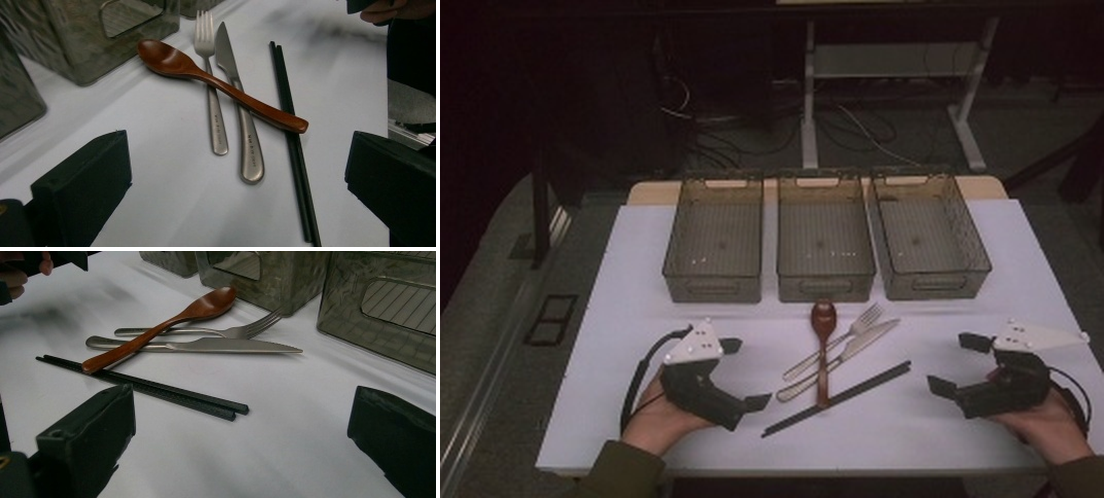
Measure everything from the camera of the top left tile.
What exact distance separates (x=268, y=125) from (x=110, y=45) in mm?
160

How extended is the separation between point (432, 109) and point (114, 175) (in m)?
1.82

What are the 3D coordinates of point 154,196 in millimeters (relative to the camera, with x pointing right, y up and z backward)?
(-41, -48, -146)

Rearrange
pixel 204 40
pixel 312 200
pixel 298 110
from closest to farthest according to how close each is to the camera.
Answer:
pixel 312 200 → pixel 298 110 → pixel 204 40

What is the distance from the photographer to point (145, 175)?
0.15 m

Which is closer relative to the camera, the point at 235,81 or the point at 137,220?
the point at 137,220

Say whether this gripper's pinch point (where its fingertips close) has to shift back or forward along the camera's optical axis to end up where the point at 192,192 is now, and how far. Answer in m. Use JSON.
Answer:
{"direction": "forward", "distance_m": 0.038}

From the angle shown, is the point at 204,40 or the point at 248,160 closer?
the point at 248,160

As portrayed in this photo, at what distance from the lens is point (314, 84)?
25.2 cm

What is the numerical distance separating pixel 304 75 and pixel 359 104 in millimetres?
66

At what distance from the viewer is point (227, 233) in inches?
5.43

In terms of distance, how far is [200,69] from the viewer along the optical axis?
0.718ft

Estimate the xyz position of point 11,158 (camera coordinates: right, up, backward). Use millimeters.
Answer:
(-139, -24, -149)

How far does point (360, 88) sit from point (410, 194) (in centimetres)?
23.5

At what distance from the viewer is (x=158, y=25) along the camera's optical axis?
24.6cm

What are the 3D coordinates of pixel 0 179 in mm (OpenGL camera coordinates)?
(-137, -35, -140)

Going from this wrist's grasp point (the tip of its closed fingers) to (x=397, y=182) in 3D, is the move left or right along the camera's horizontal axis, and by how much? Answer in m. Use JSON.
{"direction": "right", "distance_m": 0.043}

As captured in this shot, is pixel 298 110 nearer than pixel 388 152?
No

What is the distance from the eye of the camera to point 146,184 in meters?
0.15

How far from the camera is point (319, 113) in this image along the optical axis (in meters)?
0.22

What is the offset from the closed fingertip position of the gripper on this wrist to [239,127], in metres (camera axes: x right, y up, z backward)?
(0.009, 0.004, -0.077)

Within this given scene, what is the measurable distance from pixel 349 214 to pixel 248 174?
77mm

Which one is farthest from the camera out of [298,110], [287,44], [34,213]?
[287,44]

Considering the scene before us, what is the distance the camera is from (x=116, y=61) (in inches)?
8.50

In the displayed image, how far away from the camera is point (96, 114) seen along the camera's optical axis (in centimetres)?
18.3

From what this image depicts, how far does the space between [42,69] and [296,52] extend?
28.5 cm

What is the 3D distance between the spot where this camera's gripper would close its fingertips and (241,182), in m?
0.06
